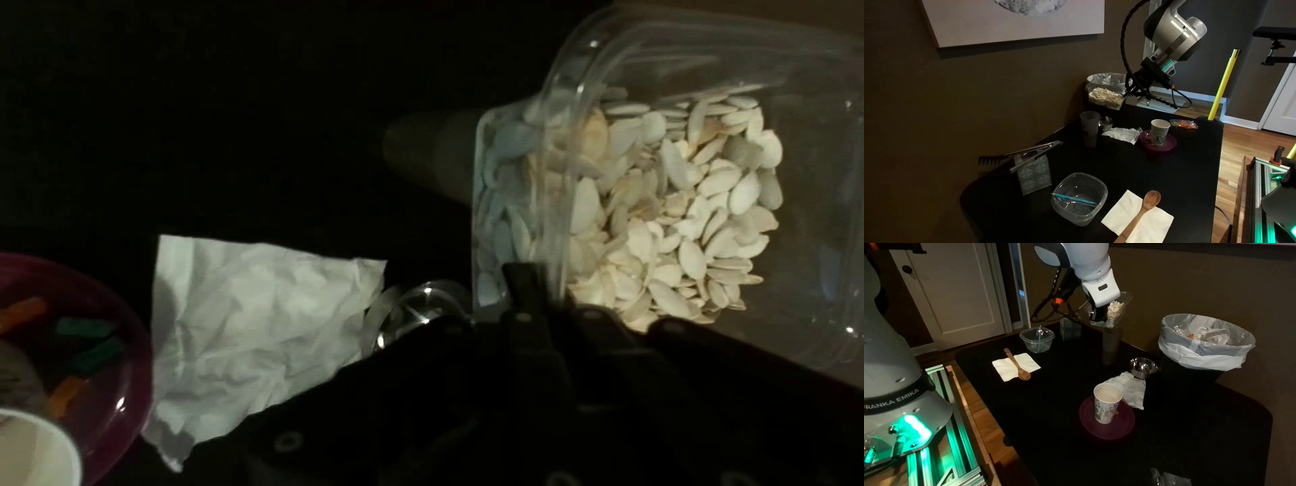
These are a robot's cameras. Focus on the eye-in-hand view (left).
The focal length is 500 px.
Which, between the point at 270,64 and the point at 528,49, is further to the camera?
the point at 528,49

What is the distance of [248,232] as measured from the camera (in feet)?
1.232

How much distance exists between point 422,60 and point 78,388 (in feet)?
1.174

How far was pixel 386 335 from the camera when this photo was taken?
1.386 feet

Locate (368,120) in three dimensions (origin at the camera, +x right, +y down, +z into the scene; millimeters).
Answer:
(-56, -105, 418)

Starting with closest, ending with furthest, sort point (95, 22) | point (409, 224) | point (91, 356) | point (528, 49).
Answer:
1. point (95, 22)
2. point (91, 356)
3. point (409, 224)
4. point (528, 49)

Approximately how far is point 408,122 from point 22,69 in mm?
245

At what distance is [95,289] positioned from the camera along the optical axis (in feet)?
1.028

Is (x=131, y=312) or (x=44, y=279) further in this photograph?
(x=131, y=312)

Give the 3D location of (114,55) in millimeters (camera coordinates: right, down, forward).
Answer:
(-192, -114, 297)

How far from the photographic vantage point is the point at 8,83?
271 mm

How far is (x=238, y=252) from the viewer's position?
369mm

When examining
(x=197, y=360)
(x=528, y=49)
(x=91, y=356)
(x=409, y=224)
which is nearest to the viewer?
(x=91, y=356)

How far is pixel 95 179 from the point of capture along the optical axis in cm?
30.7

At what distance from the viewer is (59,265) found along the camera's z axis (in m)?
0.300

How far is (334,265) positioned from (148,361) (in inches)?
5.90

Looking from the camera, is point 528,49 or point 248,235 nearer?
point 248,235

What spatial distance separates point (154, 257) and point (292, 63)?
6.70 inches

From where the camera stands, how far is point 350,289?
0.423 m

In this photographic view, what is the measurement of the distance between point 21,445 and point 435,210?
0.350 metres

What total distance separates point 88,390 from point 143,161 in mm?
157

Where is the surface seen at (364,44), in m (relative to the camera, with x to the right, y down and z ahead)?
(-0.055, -0.162, 0.399)

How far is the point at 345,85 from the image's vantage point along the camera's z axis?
0.397 m
